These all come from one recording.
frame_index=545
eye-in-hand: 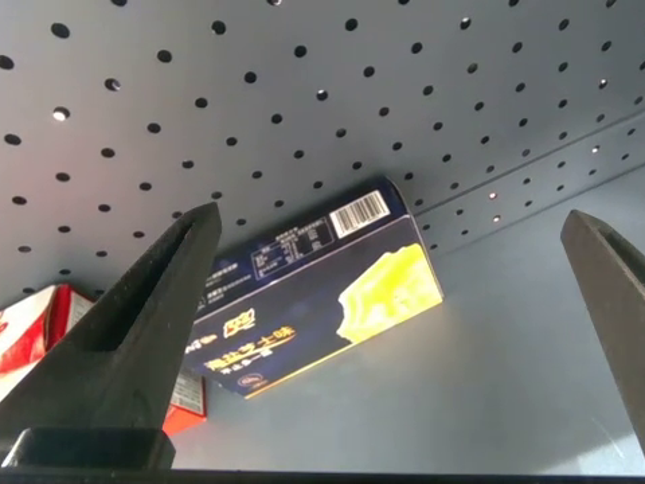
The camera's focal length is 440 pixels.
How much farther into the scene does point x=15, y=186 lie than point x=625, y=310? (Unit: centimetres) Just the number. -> 11.8
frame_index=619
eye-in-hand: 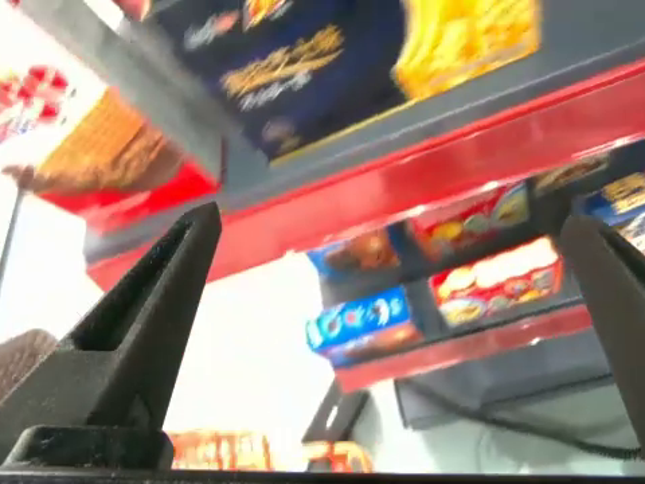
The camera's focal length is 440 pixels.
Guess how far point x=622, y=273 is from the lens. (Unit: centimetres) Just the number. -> 9.1
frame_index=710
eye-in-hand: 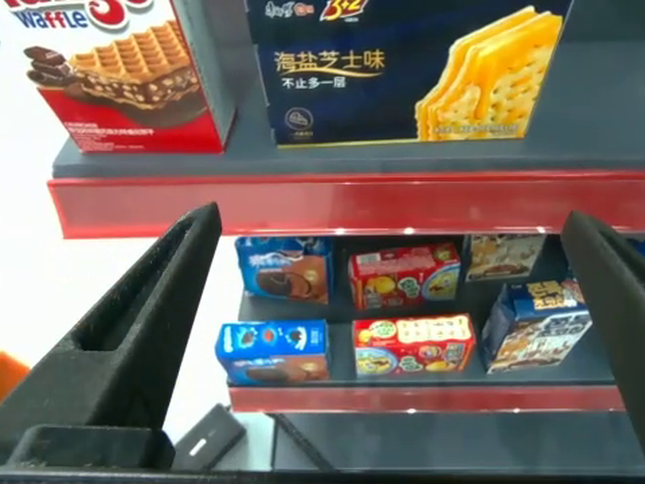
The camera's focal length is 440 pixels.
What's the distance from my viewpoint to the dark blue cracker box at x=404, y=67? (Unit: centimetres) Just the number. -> 23.1
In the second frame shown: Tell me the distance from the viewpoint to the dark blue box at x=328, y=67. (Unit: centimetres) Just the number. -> 20.6
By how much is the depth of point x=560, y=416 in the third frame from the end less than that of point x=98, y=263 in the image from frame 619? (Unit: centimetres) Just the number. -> 4.4
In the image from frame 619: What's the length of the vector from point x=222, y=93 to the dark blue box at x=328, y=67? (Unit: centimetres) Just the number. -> 5.1
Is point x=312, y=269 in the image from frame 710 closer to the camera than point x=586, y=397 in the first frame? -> no
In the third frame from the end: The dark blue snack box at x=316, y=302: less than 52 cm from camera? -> yes
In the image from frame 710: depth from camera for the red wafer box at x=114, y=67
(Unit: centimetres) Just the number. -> 23.8
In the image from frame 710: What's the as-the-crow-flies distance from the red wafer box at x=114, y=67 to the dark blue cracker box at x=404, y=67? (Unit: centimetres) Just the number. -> 15.1
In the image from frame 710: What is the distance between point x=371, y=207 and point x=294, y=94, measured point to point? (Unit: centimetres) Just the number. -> 8.0
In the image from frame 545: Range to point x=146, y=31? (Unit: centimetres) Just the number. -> 17.3
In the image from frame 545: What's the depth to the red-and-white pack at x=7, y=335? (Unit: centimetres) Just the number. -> 24.0
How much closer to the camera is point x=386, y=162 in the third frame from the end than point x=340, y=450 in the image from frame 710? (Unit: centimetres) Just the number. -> 62.1
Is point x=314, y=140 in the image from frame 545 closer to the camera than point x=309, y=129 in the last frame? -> yes
